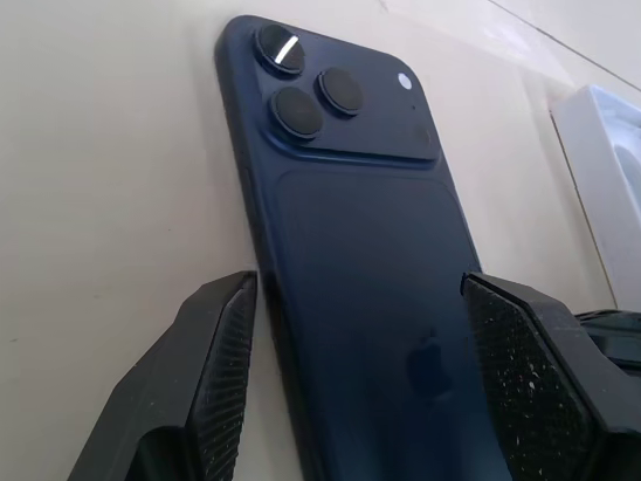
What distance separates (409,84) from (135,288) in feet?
0.385

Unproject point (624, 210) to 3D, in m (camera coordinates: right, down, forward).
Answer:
(0.150, -0.015, 0.228)

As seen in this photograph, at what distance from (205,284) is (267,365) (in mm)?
23

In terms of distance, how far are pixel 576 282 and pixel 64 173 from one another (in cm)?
20.9

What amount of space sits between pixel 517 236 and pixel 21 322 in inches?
6.88

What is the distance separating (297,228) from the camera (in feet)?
0.371

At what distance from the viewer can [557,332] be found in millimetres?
71

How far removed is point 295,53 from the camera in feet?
0.431

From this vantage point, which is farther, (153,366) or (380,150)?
(380,150)

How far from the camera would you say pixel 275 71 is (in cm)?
12.6

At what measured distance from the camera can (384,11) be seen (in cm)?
19.0

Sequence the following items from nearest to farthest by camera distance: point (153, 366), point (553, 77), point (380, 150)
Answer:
point (153, 366), point (380, 150), point (553, 77)

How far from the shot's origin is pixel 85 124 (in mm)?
102

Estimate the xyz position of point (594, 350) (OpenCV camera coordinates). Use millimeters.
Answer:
(40, 16, 68)

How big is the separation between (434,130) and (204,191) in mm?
90

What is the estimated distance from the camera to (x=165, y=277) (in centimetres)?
9.8

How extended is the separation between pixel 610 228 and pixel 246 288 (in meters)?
0.210

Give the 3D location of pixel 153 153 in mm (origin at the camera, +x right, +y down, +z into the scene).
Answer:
(-39, -20, 108)

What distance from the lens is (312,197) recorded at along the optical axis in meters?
0.119

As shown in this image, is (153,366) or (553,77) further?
(553,77)

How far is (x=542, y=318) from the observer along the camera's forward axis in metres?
0.074

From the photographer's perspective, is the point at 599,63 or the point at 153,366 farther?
the point at 599,63

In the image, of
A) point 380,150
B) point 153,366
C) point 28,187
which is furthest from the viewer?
point 380,150
